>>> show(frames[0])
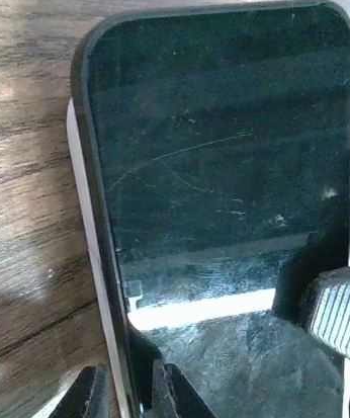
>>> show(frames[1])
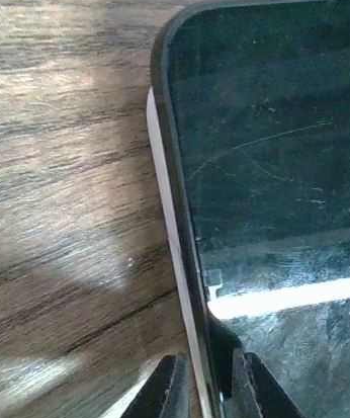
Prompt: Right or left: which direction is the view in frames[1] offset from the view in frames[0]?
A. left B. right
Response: A.

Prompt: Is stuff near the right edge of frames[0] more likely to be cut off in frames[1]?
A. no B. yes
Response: B.

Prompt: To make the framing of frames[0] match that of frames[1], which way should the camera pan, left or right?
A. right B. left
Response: B.

